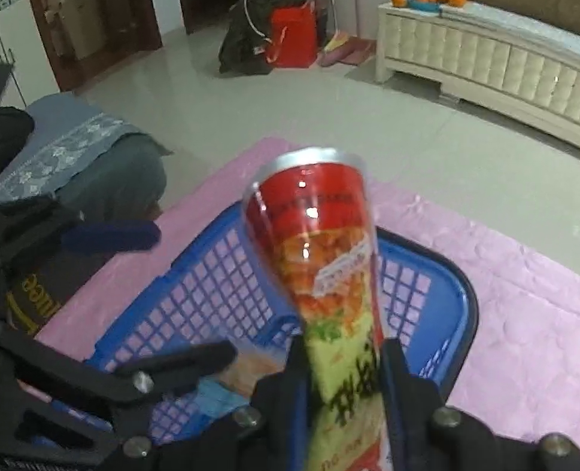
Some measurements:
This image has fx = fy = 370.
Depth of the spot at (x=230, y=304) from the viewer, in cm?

I'd say 28.3 cm.

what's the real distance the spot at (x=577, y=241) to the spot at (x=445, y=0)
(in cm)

That's roughly 104.3 cm.

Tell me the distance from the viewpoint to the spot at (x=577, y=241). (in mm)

Around 828 mm.

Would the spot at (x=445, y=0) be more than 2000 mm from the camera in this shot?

nope

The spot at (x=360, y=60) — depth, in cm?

Depth: 170.6 cm.

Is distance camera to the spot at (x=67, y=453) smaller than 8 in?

yep

